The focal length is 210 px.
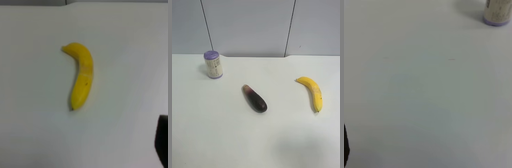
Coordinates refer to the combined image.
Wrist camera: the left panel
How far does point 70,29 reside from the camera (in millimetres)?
563

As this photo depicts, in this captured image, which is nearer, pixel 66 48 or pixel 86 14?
pixel 66 48

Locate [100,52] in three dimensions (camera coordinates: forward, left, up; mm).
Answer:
(515, -39, 76)

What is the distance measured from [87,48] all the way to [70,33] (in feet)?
0.22

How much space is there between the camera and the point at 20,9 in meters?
0.62

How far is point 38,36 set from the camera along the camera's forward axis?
549 millimetres

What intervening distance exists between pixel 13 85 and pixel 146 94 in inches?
11.05

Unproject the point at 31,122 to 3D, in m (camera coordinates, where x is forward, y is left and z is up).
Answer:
(0.413, 0.101, -0.074)

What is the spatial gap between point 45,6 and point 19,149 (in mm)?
413

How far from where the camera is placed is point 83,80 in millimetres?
439

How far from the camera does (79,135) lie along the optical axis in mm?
396

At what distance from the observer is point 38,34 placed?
0.56 m

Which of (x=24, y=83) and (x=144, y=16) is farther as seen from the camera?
(x=144, y=16)

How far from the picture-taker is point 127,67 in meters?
0.49

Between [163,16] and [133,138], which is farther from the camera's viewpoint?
[163,16]

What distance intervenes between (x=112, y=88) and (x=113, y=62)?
7.3cm

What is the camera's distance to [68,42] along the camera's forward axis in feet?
1.76
